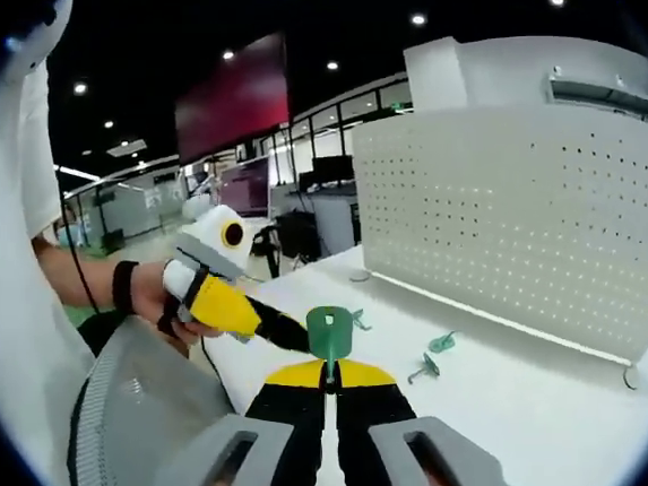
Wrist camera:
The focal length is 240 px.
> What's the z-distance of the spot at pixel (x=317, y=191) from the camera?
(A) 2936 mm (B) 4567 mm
A
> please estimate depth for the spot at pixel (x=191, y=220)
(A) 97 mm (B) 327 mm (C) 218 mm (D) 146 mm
C
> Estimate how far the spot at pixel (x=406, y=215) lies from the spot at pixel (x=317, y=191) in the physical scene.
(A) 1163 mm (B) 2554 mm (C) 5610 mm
B
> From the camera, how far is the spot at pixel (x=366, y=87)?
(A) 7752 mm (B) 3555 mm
B
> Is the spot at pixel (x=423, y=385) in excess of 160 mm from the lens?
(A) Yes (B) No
A
